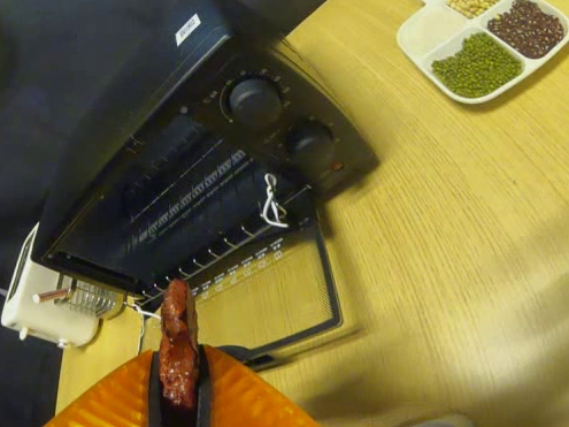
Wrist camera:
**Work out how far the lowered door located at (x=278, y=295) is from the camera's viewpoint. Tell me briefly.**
Somewhere near 29.8 cm.

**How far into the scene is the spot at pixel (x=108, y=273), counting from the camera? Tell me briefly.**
I'd estimate 36.0 cm.

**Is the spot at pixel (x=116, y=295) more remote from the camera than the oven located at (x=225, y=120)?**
Yep

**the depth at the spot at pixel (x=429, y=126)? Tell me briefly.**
It's 29.5 cm away.

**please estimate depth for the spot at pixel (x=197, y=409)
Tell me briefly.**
It's 9.4 cm away.

